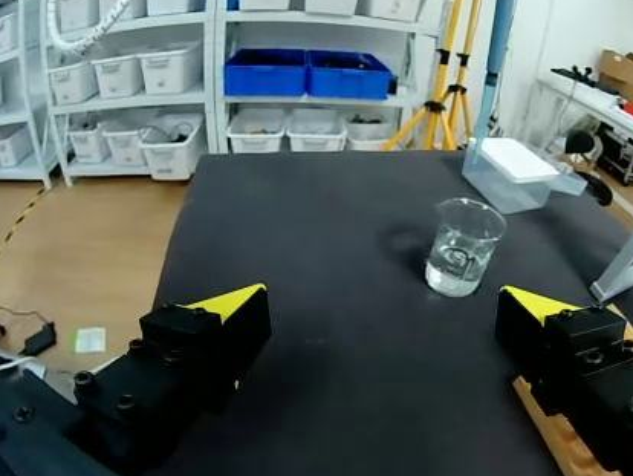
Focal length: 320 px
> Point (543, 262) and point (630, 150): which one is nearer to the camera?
point (543, 262)
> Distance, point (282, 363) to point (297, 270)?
around 10.7 centimeters
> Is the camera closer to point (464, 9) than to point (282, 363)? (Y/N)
N
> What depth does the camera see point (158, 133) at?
around 165.6 centimeters
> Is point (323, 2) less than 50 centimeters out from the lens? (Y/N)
N
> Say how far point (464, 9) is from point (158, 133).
around 215.4 centimeters
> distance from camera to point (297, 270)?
around 33.2 centimeters
